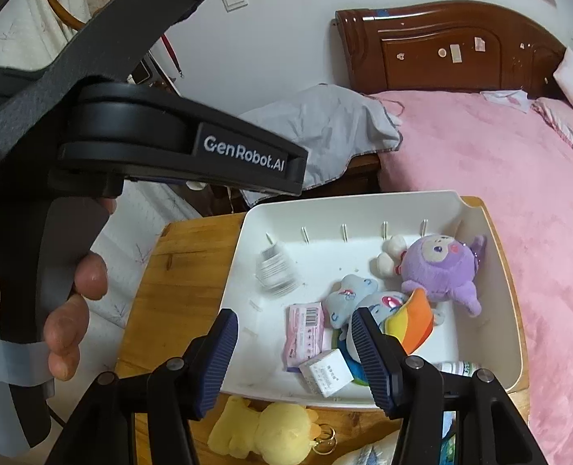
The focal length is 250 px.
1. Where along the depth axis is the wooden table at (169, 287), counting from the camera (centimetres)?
Around 41.8 cm
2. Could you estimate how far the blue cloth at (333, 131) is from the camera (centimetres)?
Around 68.9 cm
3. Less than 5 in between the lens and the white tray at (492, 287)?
No
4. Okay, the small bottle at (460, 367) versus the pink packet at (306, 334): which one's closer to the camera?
The small bottle
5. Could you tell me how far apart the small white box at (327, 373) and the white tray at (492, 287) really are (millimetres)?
Around 204 mm
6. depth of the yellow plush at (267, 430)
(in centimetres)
Around 19.6 cm
